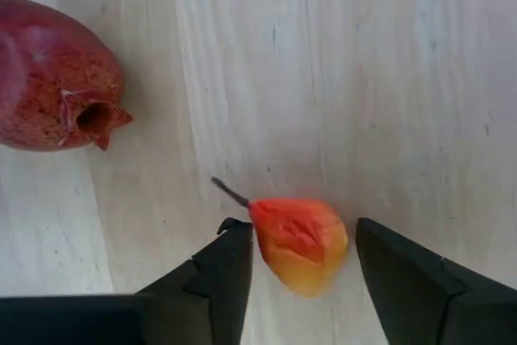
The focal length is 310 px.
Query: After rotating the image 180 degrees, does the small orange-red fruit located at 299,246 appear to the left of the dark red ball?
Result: Yes.
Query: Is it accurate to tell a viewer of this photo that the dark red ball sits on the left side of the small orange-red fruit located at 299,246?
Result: Yes.
